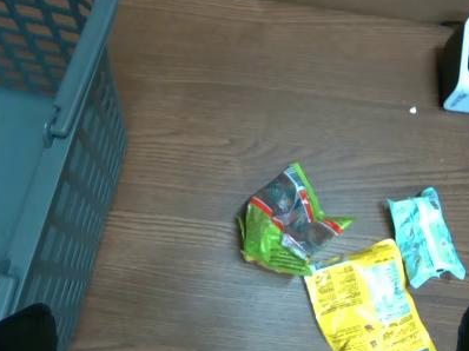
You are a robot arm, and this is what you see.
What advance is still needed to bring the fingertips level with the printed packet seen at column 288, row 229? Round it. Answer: ~0.33 m
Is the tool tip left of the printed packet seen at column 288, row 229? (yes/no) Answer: yes
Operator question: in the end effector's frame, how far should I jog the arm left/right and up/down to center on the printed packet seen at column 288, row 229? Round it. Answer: right 0.04 m, down 0.18 m
